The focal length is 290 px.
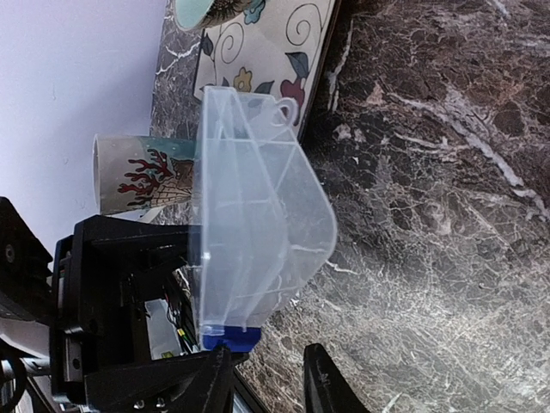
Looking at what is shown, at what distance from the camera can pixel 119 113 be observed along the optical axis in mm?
556

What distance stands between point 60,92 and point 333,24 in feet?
1.863

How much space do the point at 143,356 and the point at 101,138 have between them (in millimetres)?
219

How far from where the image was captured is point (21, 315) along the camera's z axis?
3.44 inches

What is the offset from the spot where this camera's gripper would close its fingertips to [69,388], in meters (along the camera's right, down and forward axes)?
(-0.099, 0.039, 0.012)

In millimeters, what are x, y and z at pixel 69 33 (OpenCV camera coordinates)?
(-397, -348, 428)

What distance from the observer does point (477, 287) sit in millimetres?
127

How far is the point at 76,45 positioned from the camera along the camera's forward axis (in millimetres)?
447

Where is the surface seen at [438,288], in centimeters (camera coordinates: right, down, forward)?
(10.0, 4.7, 14.7)

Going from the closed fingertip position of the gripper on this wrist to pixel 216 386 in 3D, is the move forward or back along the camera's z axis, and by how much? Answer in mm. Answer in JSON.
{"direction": "back", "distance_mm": 23}

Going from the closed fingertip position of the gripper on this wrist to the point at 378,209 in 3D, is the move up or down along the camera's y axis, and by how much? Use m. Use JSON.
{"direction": "up", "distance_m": 0.051}

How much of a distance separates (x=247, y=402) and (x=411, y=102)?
406mm

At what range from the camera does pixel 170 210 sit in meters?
0.498

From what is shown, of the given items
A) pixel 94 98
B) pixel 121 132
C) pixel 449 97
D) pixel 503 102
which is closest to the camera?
pixel 503 102

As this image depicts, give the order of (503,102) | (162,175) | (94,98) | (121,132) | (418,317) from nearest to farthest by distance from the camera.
(503,102), (418,317), (162,175), (94,98), (121,132)

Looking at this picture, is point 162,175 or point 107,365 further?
point 162,175

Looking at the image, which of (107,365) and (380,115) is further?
(380,115)

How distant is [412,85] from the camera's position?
0.486 ft

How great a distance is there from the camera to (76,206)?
583 millimetres

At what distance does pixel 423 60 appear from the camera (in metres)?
0.139

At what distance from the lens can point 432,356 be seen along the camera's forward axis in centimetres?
14.9

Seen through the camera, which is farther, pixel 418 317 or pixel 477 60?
pixel 418 317

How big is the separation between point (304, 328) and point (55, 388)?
0.201 metres

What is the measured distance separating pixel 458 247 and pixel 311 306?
0.135 m

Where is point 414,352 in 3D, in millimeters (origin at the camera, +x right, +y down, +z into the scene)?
(96, 94, 160)

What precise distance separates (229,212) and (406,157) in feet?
0.407

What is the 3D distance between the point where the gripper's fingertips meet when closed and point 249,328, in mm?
13
